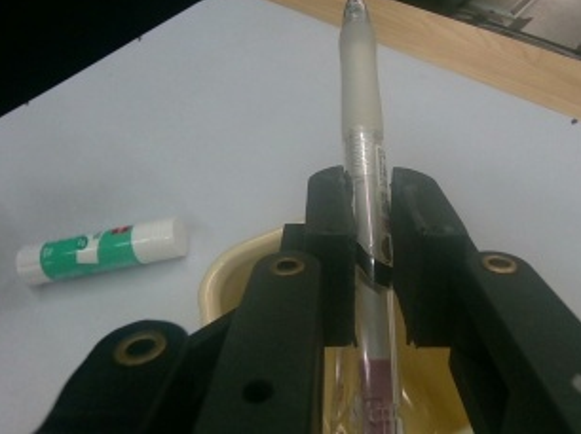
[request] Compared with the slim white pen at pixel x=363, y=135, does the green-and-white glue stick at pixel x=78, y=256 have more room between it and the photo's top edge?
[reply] Yes.
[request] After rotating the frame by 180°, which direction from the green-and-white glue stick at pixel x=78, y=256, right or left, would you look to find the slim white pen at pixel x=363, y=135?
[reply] Left.
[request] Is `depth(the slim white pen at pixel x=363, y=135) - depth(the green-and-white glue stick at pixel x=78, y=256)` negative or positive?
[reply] Negative.
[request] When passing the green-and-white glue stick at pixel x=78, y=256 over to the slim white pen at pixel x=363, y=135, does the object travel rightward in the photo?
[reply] Yes.
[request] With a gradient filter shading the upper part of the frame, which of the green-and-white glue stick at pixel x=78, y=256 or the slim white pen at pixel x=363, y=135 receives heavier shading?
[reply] The slim white pen.
